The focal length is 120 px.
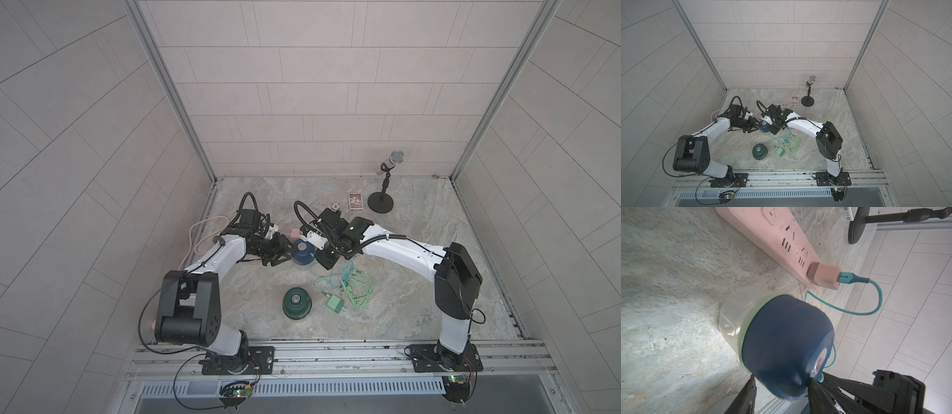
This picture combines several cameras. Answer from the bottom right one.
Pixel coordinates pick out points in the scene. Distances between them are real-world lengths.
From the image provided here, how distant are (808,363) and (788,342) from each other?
0.018 metres

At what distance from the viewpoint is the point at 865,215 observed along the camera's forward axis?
0.331 m

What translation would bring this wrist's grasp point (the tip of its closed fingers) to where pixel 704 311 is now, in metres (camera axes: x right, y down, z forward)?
(-0.082, -0.054, 0.027)

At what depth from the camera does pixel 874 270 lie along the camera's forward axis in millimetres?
639

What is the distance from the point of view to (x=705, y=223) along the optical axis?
9.9cm

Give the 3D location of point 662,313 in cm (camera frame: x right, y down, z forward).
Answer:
(-10.2, -0.2, 9.8)

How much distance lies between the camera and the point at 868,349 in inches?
26.49

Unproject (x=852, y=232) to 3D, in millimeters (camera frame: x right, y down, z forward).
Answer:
(199, -220, 326)

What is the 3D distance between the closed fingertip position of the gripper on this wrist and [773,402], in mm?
325

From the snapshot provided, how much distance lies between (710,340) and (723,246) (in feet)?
0.323

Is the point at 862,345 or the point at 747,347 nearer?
the point at 747,347

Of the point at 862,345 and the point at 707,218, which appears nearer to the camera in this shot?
the point at 707,218

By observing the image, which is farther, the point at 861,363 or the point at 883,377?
the point at 861,363

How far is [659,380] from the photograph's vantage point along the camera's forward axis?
4.48 inches

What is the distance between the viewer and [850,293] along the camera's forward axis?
2.320 ft

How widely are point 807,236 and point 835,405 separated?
26.4 centimetres

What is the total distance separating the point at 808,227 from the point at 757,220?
0.425 ft

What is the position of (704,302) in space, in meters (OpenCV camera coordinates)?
(-0.080, -0.013, 0.119)

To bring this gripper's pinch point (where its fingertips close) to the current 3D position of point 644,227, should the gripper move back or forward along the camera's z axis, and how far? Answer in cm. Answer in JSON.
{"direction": "back", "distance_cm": 1.8}

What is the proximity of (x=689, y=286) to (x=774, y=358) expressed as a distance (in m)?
0.099

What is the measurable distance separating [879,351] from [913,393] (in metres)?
0.659

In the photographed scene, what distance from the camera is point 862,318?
0.684 metres

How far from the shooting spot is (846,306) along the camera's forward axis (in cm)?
72.6

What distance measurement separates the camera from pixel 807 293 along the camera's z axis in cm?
27.4

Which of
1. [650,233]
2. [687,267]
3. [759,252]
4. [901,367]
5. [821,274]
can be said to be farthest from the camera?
[901,367]

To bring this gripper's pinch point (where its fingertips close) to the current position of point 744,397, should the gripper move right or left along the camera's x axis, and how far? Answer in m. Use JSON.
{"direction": "left", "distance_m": 0.022}

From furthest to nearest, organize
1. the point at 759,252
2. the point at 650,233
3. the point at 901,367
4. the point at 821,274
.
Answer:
the point at 901,367 > the point at 821,274 > the point at 759,252 > the point at 650,233
